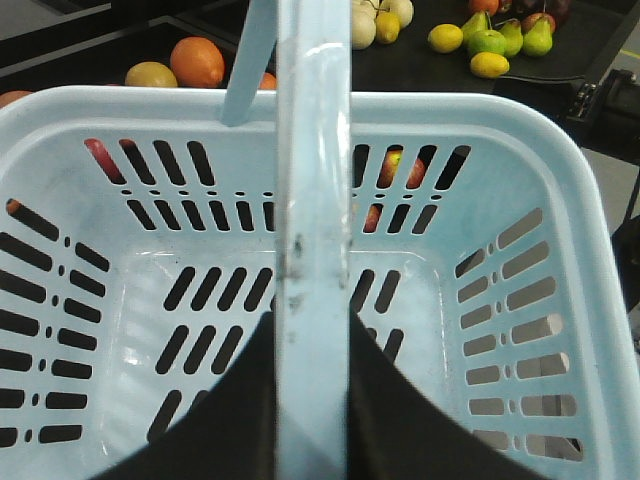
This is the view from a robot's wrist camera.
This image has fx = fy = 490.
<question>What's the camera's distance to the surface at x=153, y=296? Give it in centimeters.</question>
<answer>34.1 cm, roughly.</answer>
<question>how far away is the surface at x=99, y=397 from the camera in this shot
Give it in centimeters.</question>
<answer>It's about 31.3 cm away.</answer>
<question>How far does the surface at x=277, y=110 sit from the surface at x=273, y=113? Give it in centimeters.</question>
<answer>14.1 cm</answer>
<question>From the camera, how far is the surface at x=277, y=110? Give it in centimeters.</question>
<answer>9.9 cm, roughly.</answer>
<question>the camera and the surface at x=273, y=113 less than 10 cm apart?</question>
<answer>No.</answer>
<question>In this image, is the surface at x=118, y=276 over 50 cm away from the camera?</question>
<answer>No.</answer>
